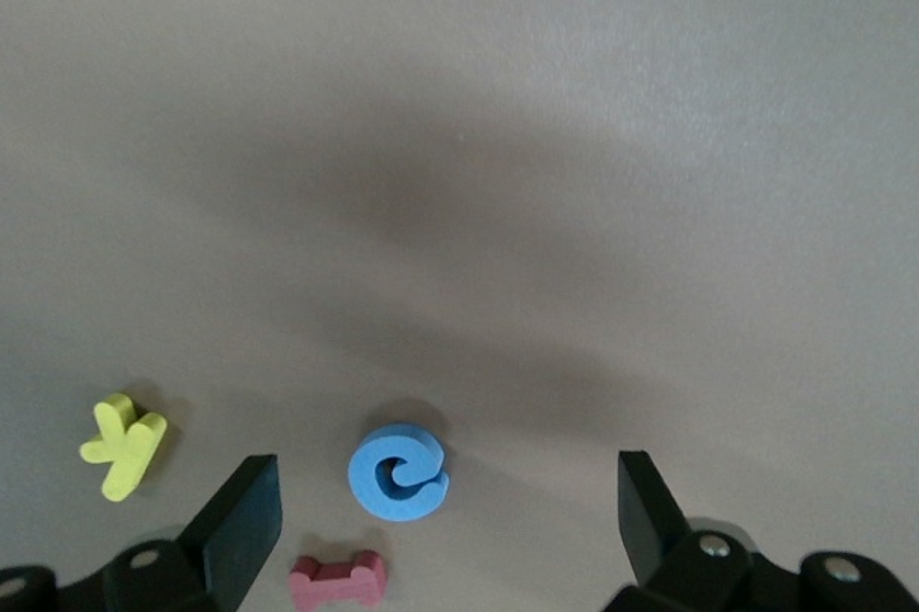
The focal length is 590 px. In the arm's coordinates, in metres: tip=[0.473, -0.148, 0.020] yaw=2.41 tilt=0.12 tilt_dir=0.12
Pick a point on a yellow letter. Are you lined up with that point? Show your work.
Yellow letter: at (124, 446)
Going straight down, the gripper lands at: (459, 419)
Gap right in the picture ~ -0.112 m
Gap up in the picture ~ -0.010 m
Picture right, in the arm's axes = (cos(yaw), sin(yaw)) = (cos(2.41), sin(2.41)) = (-0.744, 0.668)
Picture up, in the arm's axes = (-sin(yaw), cos(yaw)) = (-0.668, -0.744)
Move = gap right * picture right + gap up * picture up = -0.112 * (-0.744, 0.668) + (-0.010) * (-0.668, -0.744) = (0.090, -0.067) m
New position = tip + move = (0.473, -0.148) + (0.090, -0.067) = (0.563, -0.215) m
Length of the move = sqrt(0.090**2 + (-0.067)**2) = 0.112 m
Lined up (within 0.02 m)? 0.112 >= 0.02, so no
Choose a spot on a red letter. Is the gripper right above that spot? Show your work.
Red letter: at (340, 578)
Going straight down, the gripper lands at: (459, 419)
Gap right in the picture ~ -0.041 m
Gap up in the picture ~ -0.059 m
Picture right, in the arm's axes = (cos(yaw), sin(yaw)) = (cos(2.41), sin(2.41)) = (-0.744, 0.668)
Picture up, in the arm's axes = (-sin(yaw), cos(yaw)) = (-0.668, -0.744)
Move = gap right * picture right + gap up * picture up = -0.041 * (-0.744, 0.668) + (-0.059) * (-0.668, -0.744) = (0.070, 0.017) m
New position = tip + move = (0.473, -0.148) + (0.070, 0.017) = (0.543, -0.131) m
Length of the move = sqrt(0.070**2 + 0.017**2) = 0.072 m
Lined up (within 0.02 m)? 0.072 >= 0.02, so no
